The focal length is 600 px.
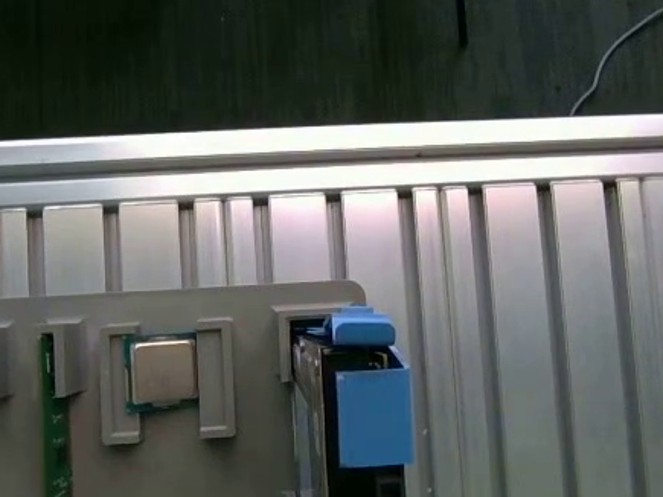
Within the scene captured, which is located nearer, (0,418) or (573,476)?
(0,418)

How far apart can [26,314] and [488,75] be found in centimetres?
108.3

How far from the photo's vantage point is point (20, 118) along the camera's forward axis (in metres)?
1.118

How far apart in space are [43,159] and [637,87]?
1.229 meters

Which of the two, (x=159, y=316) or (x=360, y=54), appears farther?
(x=360, y=54)

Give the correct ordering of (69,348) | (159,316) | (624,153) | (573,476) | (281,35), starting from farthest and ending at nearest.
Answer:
(281,35) → (624,153) → (573,476) → (159,316) → (69,348)

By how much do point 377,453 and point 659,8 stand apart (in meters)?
1.393

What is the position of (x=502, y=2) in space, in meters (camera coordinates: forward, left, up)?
(1.223, -0.340, 0.490)

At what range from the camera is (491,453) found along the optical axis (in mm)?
318

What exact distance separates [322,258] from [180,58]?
3.122ft

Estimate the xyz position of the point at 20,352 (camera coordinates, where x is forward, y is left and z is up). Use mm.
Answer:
(290, 153, -51)

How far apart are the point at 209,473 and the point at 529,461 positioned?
0.553ft

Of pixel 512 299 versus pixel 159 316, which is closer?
pixel 159 316

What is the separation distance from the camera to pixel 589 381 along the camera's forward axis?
327 millimetres

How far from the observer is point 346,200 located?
12.82 inches

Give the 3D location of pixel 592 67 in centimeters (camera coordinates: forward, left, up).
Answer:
(122.5, -52.1, 36.1)

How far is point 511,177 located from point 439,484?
170 mm

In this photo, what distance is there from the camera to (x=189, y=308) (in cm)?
30.2

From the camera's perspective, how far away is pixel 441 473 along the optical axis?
12.32 inches

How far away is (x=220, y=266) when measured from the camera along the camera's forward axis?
0.313m

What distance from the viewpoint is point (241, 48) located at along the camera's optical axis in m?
1.163

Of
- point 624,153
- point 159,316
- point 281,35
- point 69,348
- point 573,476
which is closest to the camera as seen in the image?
point 69,348

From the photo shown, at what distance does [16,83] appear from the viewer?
3.688 ft
